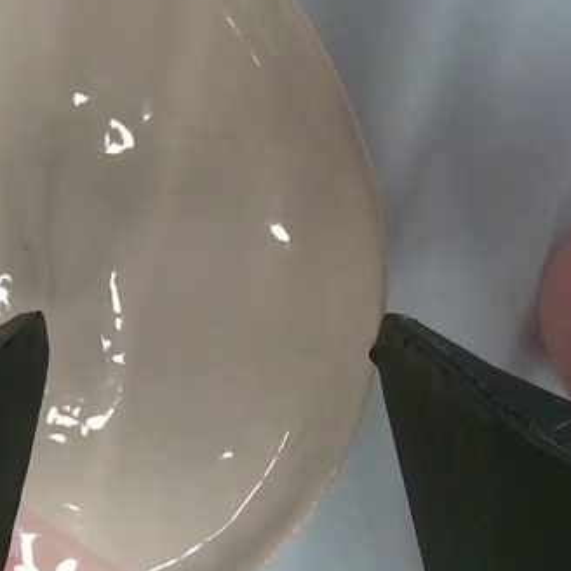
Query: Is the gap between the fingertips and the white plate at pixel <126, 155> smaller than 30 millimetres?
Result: no
